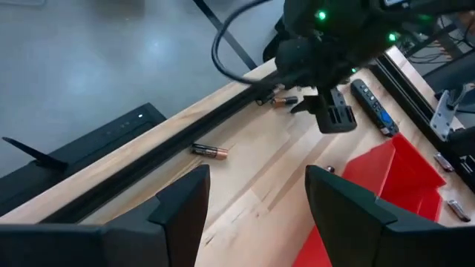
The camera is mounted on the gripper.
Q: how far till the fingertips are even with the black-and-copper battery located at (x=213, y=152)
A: about 19.4 centimetres
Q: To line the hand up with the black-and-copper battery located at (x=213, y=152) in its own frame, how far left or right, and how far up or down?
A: 4.5 centimetres to the left and 7.4 centimetres down
